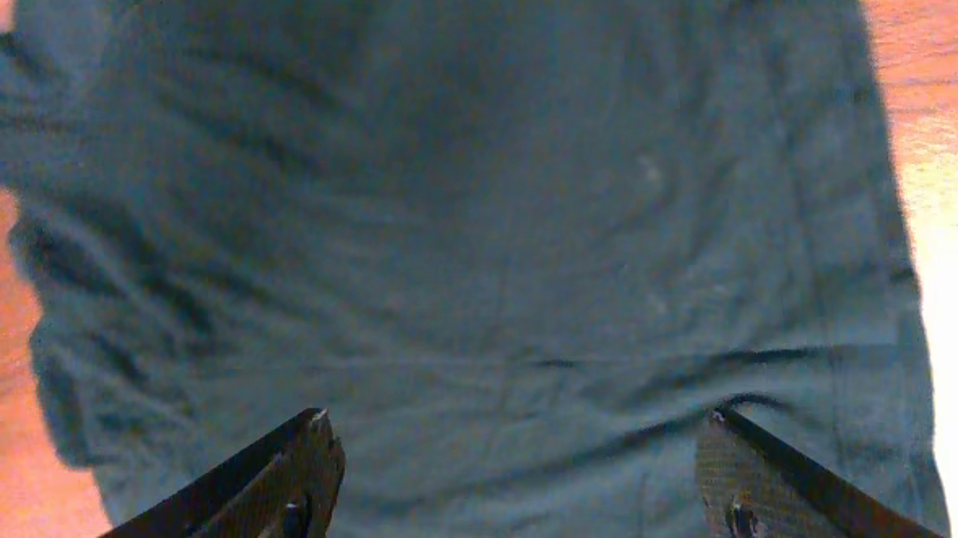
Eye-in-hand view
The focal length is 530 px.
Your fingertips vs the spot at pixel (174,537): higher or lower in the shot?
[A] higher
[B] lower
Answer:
[A] higher
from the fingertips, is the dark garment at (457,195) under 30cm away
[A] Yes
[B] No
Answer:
[A] Yes
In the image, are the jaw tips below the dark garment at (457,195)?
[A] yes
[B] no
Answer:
[A] yes
